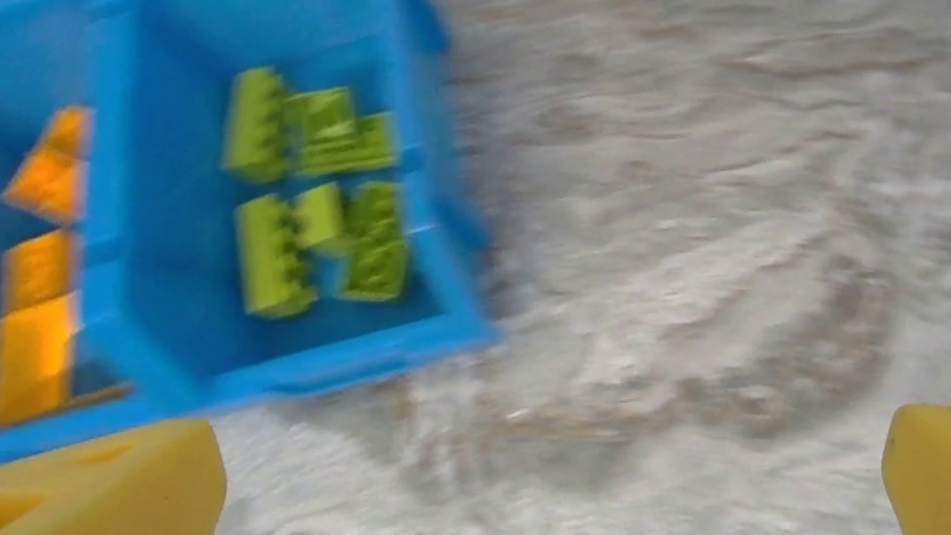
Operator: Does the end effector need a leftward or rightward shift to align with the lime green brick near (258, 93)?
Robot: left
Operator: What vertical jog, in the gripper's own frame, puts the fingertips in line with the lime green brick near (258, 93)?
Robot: down: 0.050 m
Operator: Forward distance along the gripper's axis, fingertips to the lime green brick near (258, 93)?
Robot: 0.326 m
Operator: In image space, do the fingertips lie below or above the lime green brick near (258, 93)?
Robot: below
